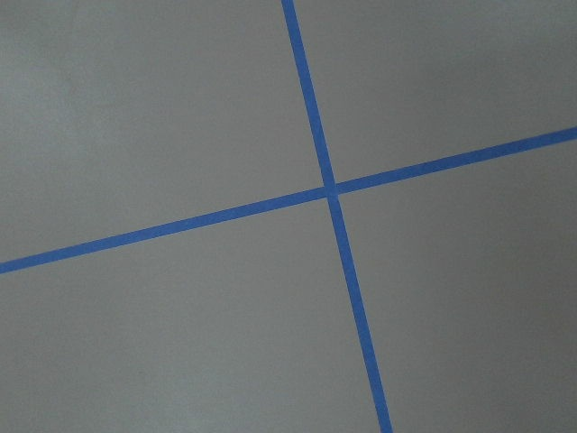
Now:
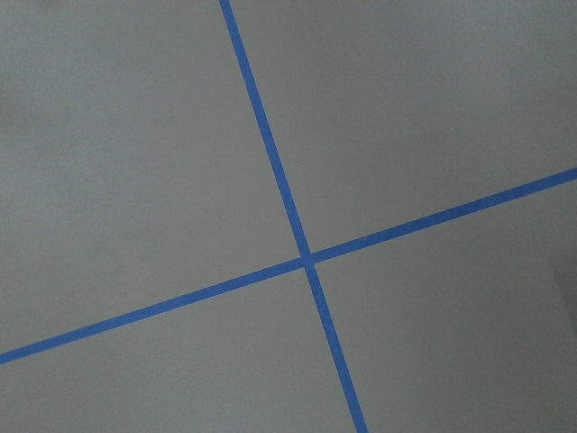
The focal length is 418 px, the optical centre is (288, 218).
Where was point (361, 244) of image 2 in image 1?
[391, 178]
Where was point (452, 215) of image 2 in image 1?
[492, 153]
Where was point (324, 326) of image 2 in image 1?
[342, 261]
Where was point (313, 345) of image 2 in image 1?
[329, 279]
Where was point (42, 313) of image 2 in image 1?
[39, 225]
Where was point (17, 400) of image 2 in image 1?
[9, 314]
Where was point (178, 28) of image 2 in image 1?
out of view
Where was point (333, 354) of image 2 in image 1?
[349, 291]
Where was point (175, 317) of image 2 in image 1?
[183, 239]
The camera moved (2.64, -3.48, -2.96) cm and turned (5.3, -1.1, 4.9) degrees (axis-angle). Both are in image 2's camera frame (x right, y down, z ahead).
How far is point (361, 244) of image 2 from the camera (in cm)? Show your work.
Match in image 1: (391, 178)
Lens distortion: small
With the camera's turn undone = (391, 178) rotated by (-5.3, 1.1, -4.9) degrees = (397, 208)
Disparity in x = 397 - 361 = 36 px
Pixels from centre = 397 - 288 = 109 px
Depth = (focal length * move right - pixels from centre * move ahead) / disparity = (418 * 2.64 - 109 * (-2.96)) / 36 = (1103.52 - (-322.64)) / 36 = 1426.16 / 36 = 39.6 cm
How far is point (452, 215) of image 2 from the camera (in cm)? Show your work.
Match in image 1: (492, 153)
Lens distortion: small
With the camera's turn undone = (492, 153) rotated by (-5.3, 1.1, -4.9) degrees = (495, 174)
Disparity in x = 495 - 452 = 43 px
Pixels from centre = 495 - 288 = 207 px
Depth = (focal length * move right - pixels from centre * move ahead) / disparity = (418 * 2.64 - 207 * (-2.96)) / 43 = (1103.52 - (-612.72)) / 43 = 1716.24 / 43 = 39.9 cm
